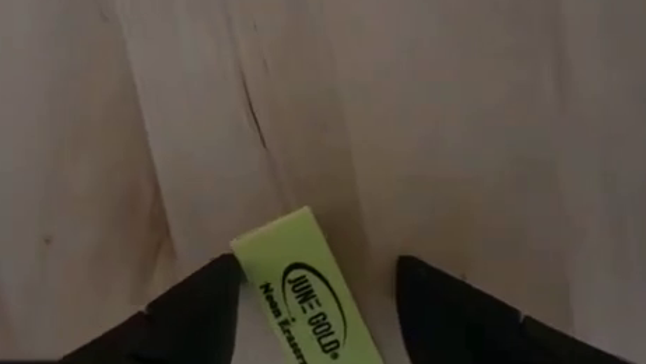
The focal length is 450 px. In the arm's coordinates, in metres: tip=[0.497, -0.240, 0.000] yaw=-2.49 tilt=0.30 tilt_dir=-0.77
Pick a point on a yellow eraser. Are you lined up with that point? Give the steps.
Yellow eraser: at (309, 307)
Spot straight below the gripper: (325, 281)
Offset right in the picture ≈ -0.004 m
Offset up in the picture ≈ -0.006 m
Picture right, in the arm's axes = (cos(yaw), sin(yaw)) = (cos(-2.49), sin(-2.49)) = (-0.795, -0.606)
Picture up, in the arm's axes = (-sin(yaw), cos(yaw)) = (0.606, -0.795)
Move = offset right · picture right + offset up · picture up = -0.004 · (-0.795, -0.606) + (-0.006) · (0.606, -0.795) = (0.000, 0.007) m
Goal = tip + move = (0.497, -0.240) + (0.000, 0.007) = (0.497, -0.233) m
Distance to move = √(0.000² + 0.007²) = 0.007 m
Lined up (within 0.02 m)? 0.007 < 0.02, so yes
